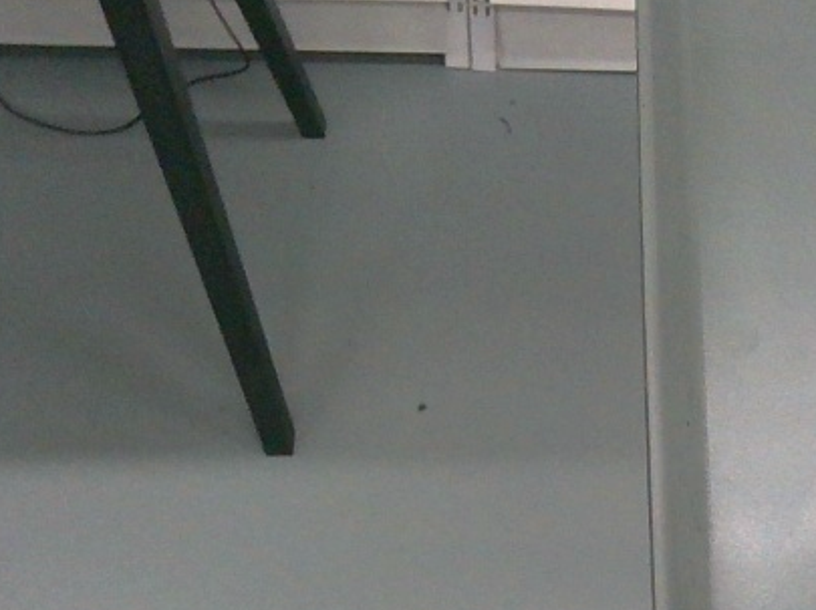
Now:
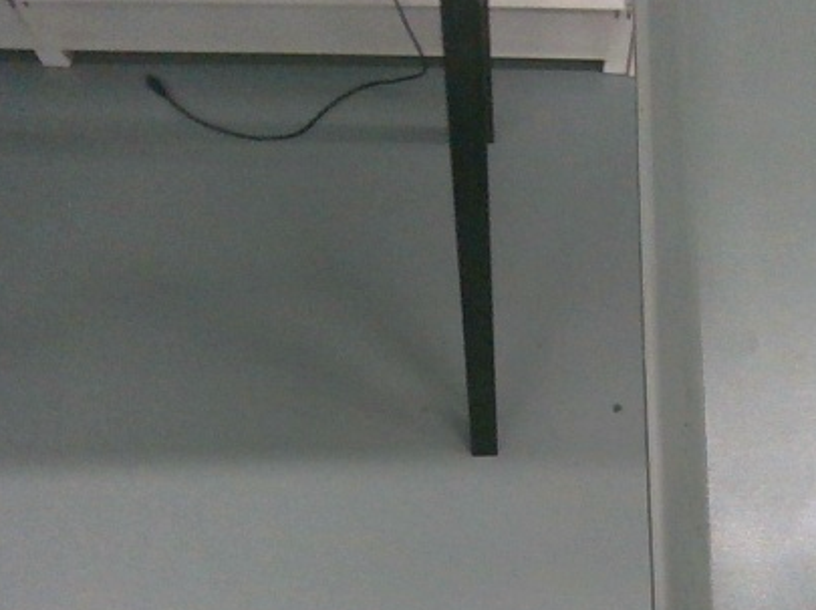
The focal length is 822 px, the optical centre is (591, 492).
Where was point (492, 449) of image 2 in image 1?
[287, 449]
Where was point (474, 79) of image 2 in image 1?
[154, 69]
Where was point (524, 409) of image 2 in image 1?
[324, 408]
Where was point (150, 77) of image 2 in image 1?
out of view
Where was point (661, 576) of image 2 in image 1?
moved
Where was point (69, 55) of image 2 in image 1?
out of view
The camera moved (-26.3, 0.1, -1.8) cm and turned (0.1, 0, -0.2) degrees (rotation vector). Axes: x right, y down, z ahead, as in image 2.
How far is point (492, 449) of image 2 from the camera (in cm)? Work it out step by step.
In image 1: (287, 449)
Lens distortion: small
Corrected for the turn = (287, 449) rotated by (-0.1, 0, 0.2) degrees = (287, 449)
Shift in x = 287 − 492 = -205 px
Pixels from centre = 287 − 591 = -304 px
Depth = (focal length × move right − pixels from centre × move ahead) / shift = (822 × (-26.3) − (-304) × (-1.8)) / (-205) = (-21618.6 − 547.2) / (-205) = -22165.8 / (-205) = 108.1 cm
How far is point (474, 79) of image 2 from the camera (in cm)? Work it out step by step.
In image 1: (154, 69)
Lens distortion: small
Corrected for the turn = (154, 69) rotated by (-0.1, 0, 0.2) degrees = (156, 69)
Shift in x = 156 − 474 = -318 px
Pixels from centre = 156 − 591 = -435 px
Depth = (focal length × move right − pixels from centre × move ahead) / shift = (822 × (-26.3) − (-435) × (-1.8)) / (-318) = (-21618.6 − 783) / (-318) = -22401.6 / (-318) = 70.4 cm
